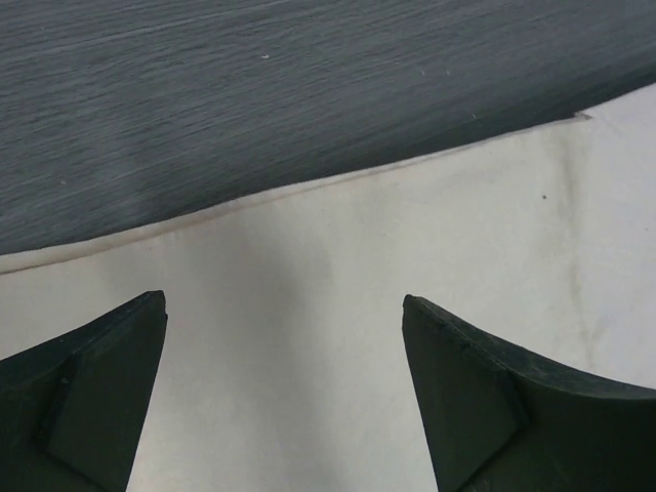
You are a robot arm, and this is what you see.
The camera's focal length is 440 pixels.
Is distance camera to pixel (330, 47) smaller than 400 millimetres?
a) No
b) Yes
b) Yes
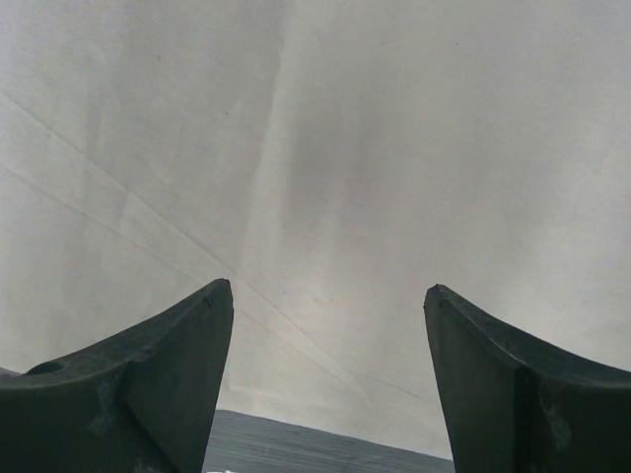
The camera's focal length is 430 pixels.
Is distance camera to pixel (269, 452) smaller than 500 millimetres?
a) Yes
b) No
a) Yes
